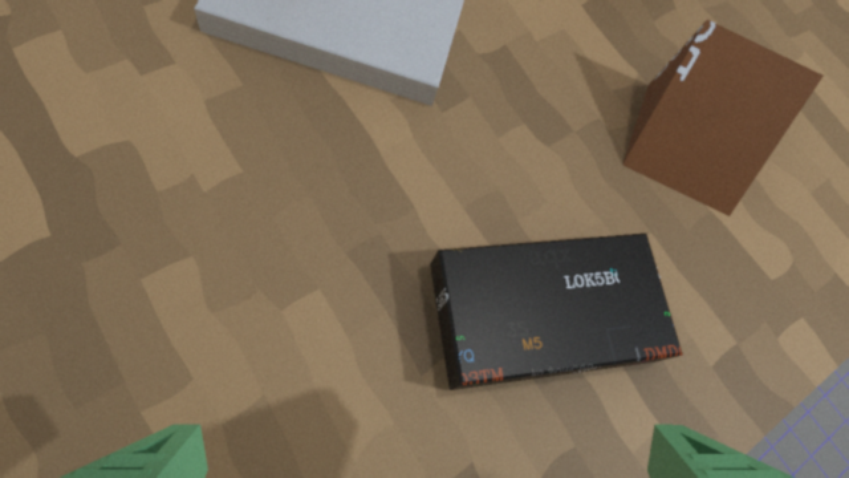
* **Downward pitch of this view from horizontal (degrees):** 67
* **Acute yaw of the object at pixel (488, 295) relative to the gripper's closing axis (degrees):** 8
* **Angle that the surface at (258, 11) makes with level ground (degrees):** 0
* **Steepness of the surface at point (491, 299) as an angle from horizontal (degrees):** 0
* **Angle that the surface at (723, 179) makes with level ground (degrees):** 41
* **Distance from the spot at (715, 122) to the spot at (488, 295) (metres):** 0.099
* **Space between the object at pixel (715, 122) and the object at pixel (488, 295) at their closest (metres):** 0.029
